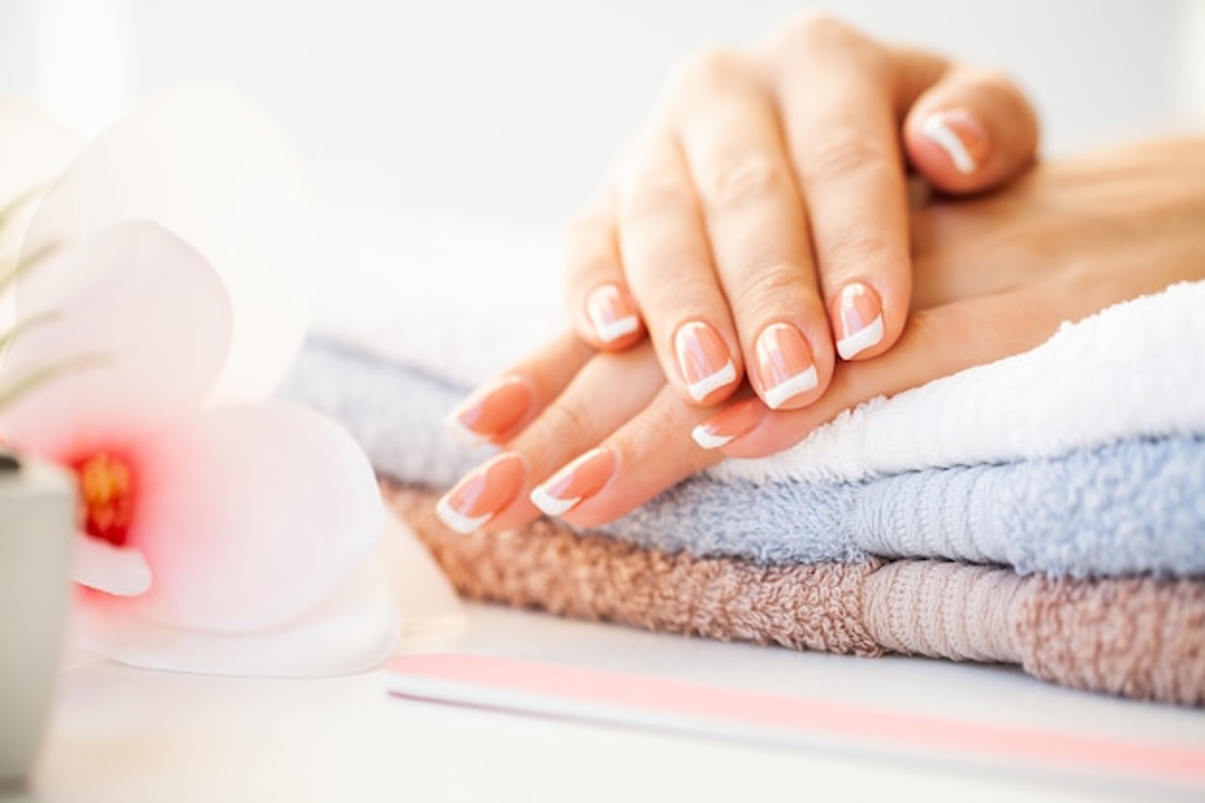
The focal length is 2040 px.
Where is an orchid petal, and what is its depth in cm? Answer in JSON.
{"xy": [256, 653], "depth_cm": 32.5}
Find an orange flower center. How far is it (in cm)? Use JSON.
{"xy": [106, 497], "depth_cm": 32.5}
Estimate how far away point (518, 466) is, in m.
0.355
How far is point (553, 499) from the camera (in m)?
0.344
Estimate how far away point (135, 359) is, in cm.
31.4
